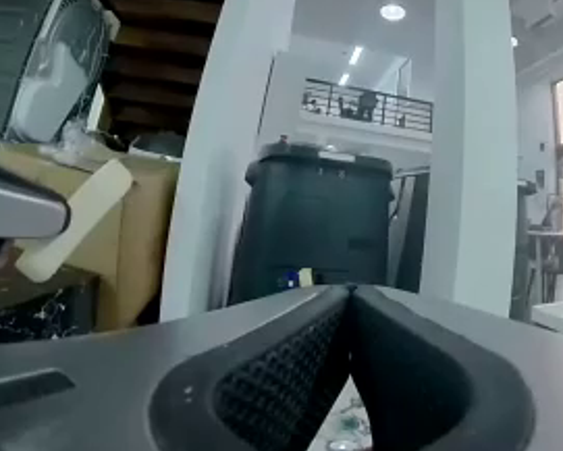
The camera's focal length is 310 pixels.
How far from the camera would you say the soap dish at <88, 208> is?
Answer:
0.213 meters
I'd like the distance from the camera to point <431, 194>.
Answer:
1.027 meters
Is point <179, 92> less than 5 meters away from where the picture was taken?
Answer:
yes
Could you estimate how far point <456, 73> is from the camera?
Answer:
0.838 meters
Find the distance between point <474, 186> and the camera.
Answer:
0.813 meters
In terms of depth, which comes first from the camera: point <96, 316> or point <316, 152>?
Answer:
point <96, 316>
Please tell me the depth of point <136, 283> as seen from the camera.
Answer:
0.977 meters
